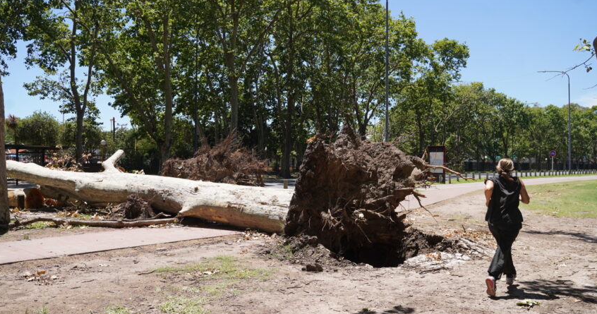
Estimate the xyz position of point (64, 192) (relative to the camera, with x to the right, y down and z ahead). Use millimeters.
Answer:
(-6174, 931, 11880)

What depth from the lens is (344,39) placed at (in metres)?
30.5

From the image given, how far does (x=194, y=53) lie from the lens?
3038 centimetres

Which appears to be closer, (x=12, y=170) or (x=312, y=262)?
(x=312, y=262)

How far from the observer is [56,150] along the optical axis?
2739cm

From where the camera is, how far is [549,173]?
54063 millimetres

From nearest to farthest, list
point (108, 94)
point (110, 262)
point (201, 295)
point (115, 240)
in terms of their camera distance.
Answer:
point (201, 295) < point (110, 262) < point (115, 240) < point (108, 94)

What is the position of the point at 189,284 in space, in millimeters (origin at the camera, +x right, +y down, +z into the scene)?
(-1233, 1437, 5087)

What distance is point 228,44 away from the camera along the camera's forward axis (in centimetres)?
3156

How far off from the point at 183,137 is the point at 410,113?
25482mm

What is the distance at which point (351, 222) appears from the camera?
23.3 feet

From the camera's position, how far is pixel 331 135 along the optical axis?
7.63m

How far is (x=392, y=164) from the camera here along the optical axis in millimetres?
7339

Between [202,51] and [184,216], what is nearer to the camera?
[184,216]

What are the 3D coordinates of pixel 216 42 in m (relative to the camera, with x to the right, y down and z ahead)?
(-5.81, -8.15, 32.04)

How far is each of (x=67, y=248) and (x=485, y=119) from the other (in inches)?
2554

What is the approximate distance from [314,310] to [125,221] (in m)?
6.40

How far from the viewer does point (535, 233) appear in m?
9.52

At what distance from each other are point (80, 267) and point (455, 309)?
15.0 ft

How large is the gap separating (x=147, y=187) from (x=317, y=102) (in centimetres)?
2463

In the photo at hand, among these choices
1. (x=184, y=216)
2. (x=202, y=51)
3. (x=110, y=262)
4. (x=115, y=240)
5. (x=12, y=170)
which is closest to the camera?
(x=110, y=262)

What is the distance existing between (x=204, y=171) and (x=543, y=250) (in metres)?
8.82

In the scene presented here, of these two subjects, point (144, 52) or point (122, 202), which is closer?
point (122, 202)
